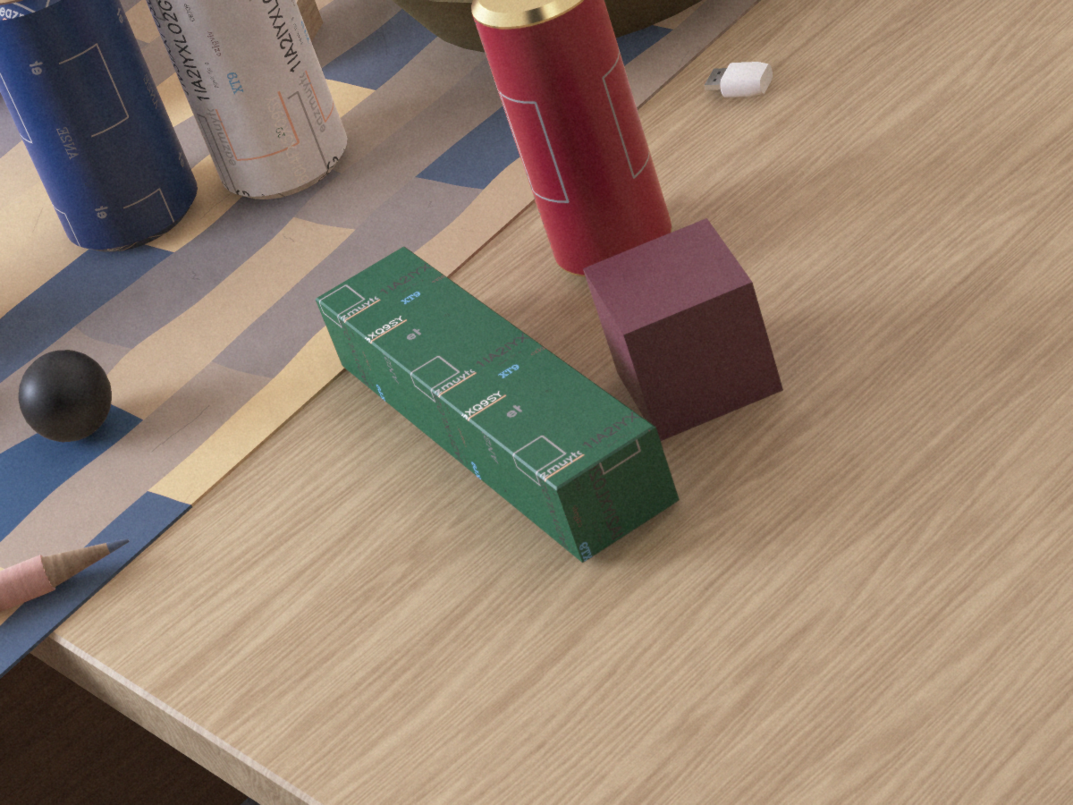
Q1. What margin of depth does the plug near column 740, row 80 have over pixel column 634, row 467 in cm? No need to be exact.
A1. It's 23 centimetres deeper.

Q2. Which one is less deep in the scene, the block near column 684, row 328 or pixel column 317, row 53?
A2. Closer: the block near column 684, row 328

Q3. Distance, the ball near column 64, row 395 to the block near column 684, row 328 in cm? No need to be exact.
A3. About 28 centimetres.

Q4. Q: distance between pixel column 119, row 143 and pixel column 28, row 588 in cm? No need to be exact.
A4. About 26 centimetres.

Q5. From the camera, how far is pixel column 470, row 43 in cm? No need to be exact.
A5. Close to 134 centimetres.

